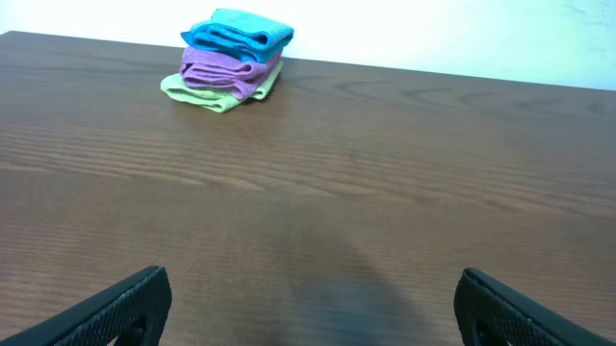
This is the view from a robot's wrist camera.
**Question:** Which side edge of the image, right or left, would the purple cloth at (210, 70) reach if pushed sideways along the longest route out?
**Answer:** Right

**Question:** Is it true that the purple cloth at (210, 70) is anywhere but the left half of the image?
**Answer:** No

